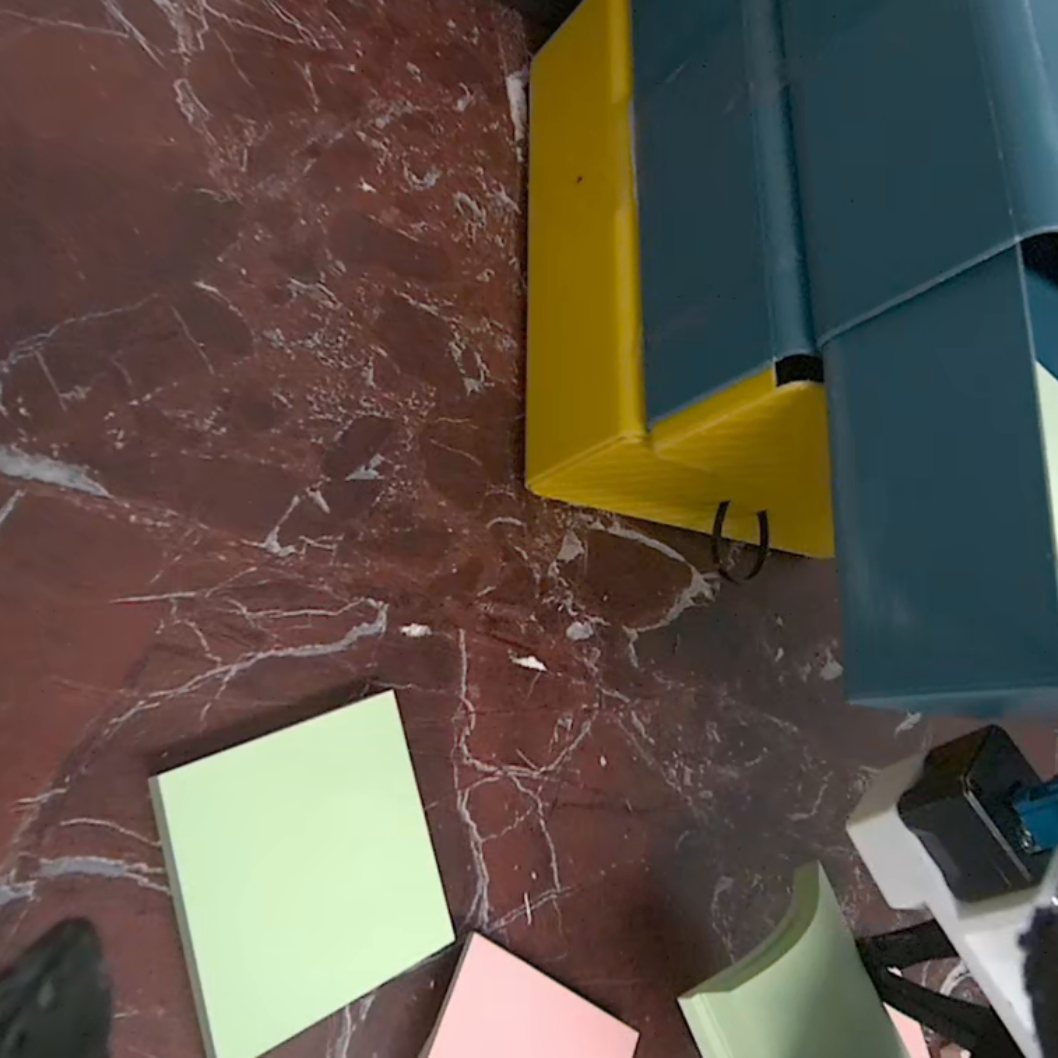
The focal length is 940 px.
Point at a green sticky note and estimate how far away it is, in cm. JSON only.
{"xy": [298, 846], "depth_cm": 28.5}
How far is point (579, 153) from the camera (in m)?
0.383
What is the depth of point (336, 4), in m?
0.401
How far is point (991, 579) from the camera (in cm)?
21.0
